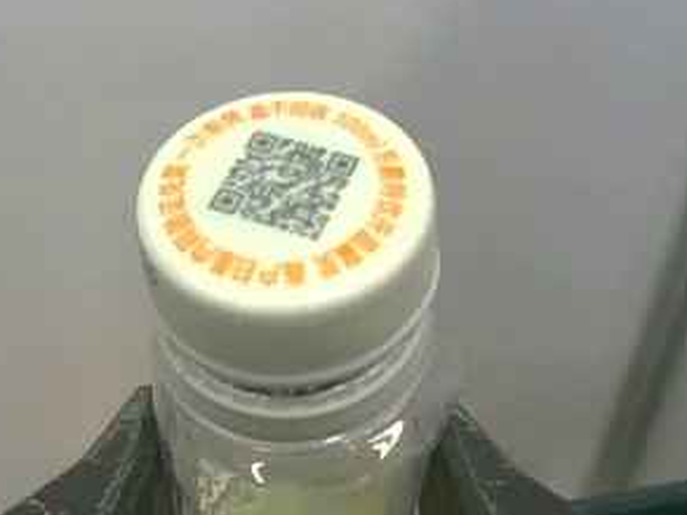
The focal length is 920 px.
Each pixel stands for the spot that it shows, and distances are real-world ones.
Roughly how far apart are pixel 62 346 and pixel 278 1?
12.22 inches

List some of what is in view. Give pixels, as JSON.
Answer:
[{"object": "clear bottle", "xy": [290, 231]}]

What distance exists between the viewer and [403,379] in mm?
107

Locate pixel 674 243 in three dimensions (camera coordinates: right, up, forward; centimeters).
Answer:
(25.7, 1.0, 72.4)

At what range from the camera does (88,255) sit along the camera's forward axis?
0.654 meters

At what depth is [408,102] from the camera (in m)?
0.627

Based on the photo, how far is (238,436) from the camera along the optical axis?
10.7 centimetres

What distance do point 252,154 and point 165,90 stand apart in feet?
1.689

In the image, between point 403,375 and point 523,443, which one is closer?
point 403,375

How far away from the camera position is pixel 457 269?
71.0 centimetres

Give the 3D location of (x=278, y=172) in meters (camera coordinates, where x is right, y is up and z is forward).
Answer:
(-0.007, 0.009, 0.100)

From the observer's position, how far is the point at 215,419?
0.107 m

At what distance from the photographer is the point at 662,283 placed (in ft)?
2.435

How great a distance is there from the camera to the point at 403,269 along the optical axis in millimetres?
94

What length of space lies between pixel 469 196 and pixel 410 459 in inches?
22.29

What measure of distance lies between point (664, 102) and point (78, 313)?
449mm

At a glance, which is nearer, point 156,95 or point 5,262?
point 156,95

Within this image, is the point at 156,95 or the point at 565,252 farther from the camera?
the point at 565,252
